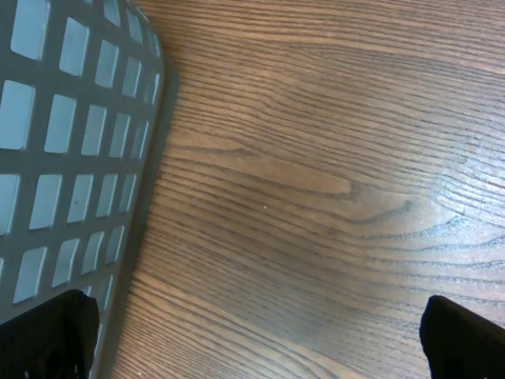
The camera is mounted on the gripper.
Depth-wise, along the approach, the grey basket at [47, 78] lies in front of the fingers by seven centimetres.
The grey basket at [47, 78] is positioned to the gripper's left.
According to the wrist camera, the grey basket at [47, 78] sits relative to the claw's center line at five centimetres up.
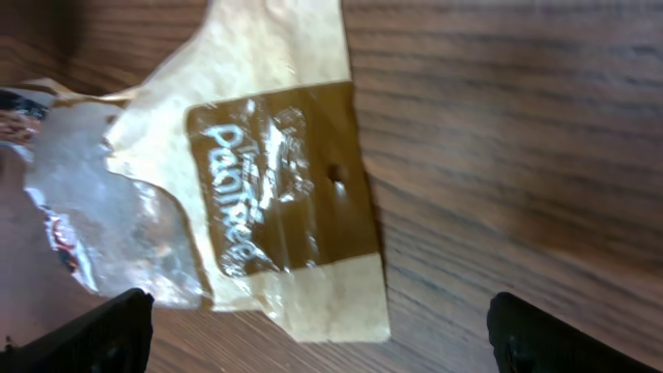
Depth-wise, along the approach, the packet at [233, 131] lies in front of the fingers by five centimetres.
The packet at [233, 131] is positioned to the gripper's left.
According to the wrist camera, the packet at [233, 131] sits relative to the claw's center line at four centimetres up.
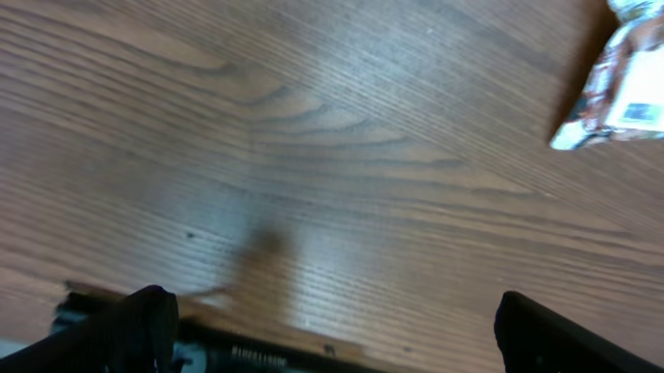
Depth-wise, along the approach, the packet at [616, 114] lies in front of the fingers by sixteen centimetres.
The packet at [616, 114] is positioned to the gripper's right.
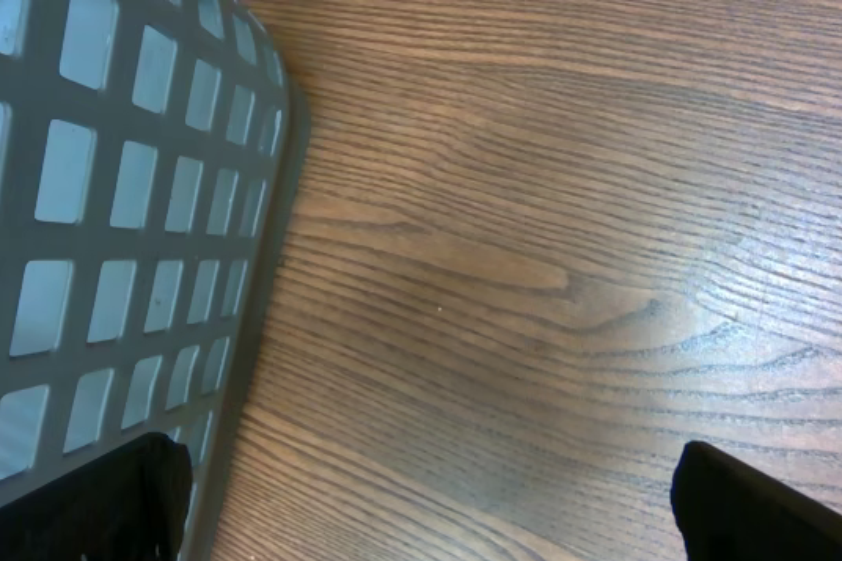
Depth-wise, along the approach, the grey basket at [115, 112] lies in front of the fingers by seven centimetres.
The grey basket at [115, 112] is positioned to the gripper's left.
